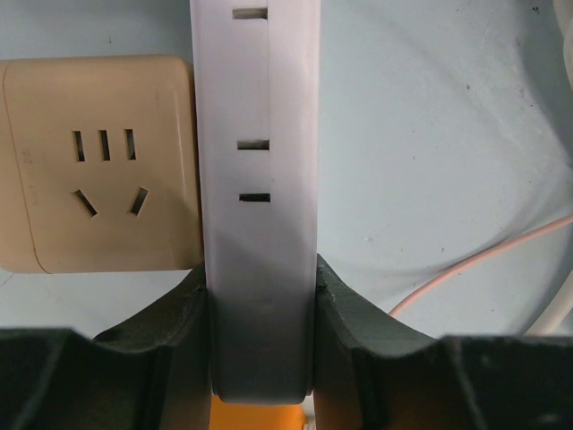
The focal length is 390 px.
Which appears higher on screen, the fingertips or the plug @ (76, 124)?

The plug @ (76, 124) is higher in the camera image.

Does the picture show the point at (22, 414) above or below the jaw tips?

In the picture, the point at (22, 414) is below the jaw tips.

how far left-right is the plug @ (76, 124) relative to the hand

Roughly 4.5 cm to the left.

